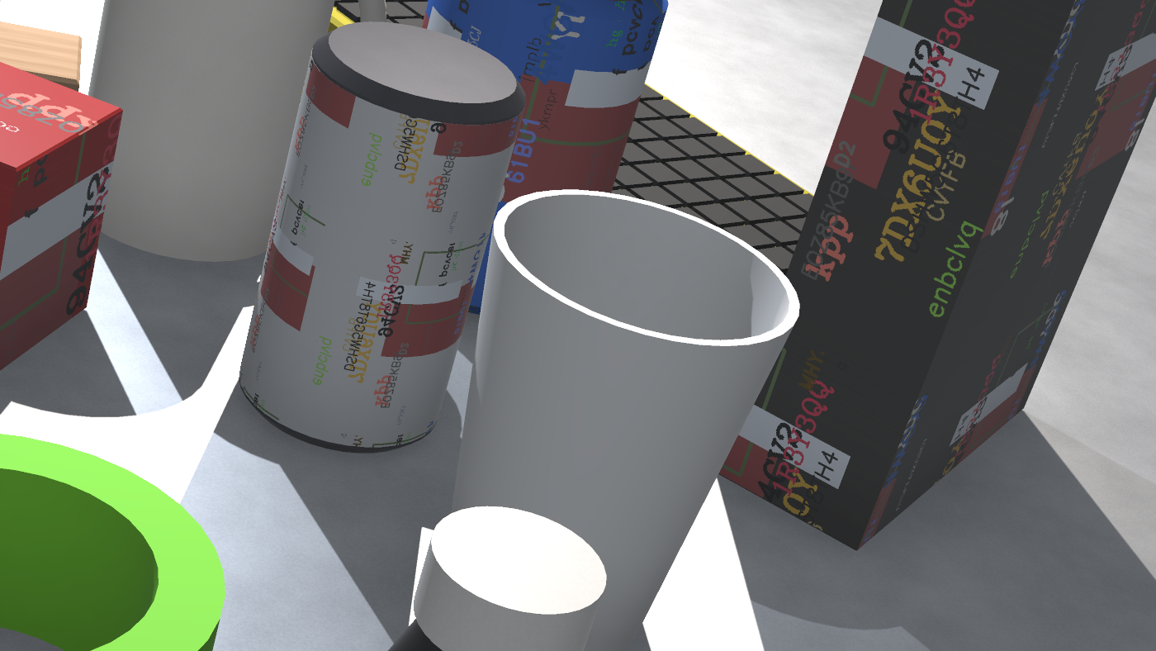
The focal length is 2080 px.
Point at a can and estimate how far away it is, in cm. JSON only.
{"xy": [378, 235], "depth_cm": 61.6}
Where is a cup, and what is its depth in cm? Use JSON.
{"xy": [612, 387], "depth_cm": 53.6}
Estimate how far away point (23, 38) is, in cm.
77.9
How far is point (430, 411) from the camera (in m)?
0.66
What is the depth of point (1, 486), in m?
0.52
